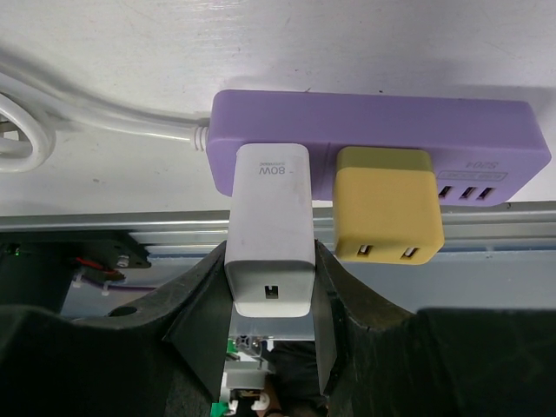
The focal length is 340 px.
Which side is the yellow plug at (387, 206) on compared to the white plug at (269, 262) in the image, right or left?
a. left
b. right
b.

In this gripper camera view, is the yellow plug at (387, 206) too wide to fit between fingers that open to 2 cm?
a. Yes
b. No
a.

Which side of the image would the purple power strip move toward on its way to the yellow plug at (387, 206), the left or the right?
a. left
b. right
a.

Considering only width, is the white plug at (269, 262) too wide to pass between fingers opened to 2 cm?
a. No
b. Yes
b.

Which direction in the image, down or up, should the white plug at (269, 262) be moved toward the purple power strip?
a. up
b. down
a.

